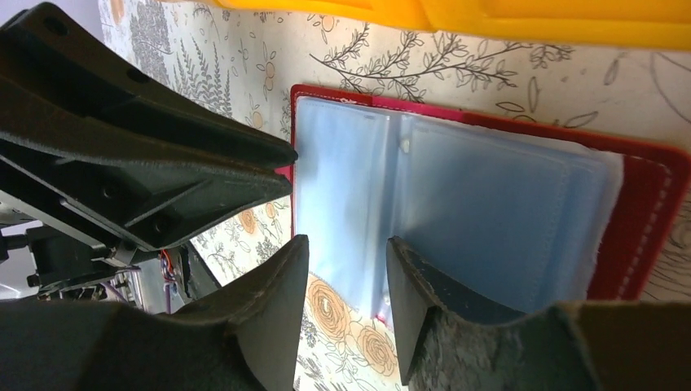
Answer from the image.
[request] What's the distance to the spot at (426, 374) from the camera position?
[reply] 2.8 inches
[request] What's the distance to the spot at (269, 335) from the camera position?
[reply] 3.1 inches
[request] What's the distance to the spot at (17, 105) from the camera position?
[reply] 4.9 inches
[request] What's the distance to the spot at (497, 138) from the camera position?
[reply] 4.3 inches
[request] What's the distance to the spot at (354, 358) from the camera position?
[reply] 8.0 inches
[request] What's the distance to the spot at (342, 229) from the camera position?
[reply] 6.8 inches
